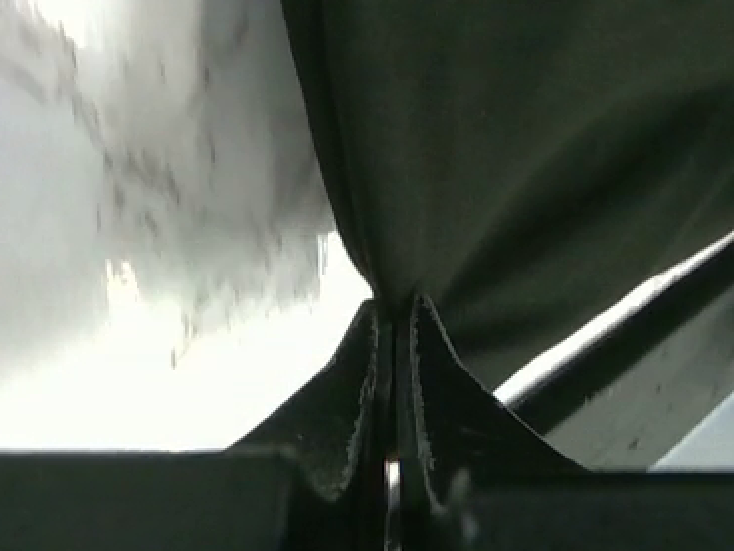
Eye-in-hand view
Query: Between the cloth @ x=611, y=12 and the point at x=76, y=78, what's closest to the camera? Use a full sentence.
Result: Looking at the cloth @ x=611, y=12 and the point at x=76, y=78, what sits nearer the lens is the point at x=76, y=78.
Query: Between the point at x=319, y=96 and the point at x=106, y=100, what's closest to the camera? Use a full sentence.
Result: Looking at the point at x=319, y=96 and the point at x=106, y=100, what sits nearer the lens is the point at x=106, y=100.
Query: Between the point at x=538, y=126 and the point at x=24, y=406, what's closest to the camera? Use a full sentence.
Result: Looking at the point at x=538, y=126 and the point at x=24, y=406, what sits nearer the lens is the point at x=24, y=406.
